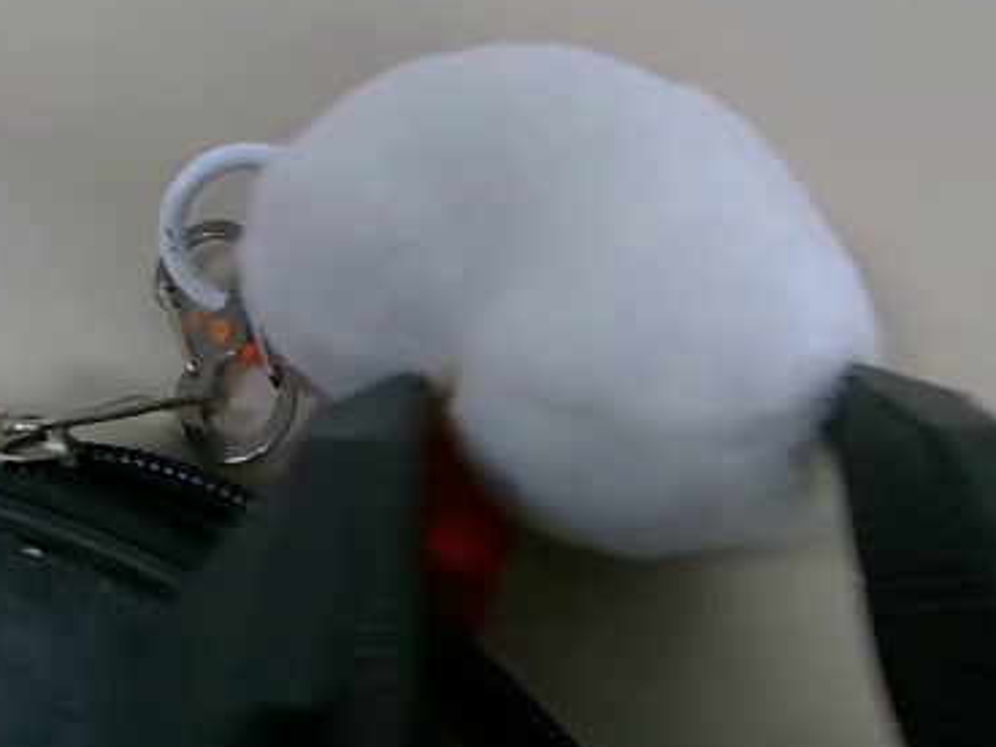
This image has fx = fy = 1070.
- How far into the scene is the metal clasp at (215, 353), counting from the camera in m? Use a full sentence.
- The metal clasp at (215, 353) appears at a camera distance of 0.125 metres.
- What width must the gripper clear to close on the white pompom at (572, 285) in m? Use a full sentence.
- The real-world width of the white pompom at (572, 285) is close to 0.057 metres.
- Say how far the white pompom at (572, 285) is from the metal clasp at (215, 353). Measure in m. Use a full sentence.
- The distance of the white pompom at (572, 285) from the metal clasp at (215, 353) is about 0.051 metres.
- How far is the white pompom at (572, 285) from where the picture was taken in m? Use a full sentence.
- The white pompom at (572, 285) has a depth from the camera of 0.095 metres.
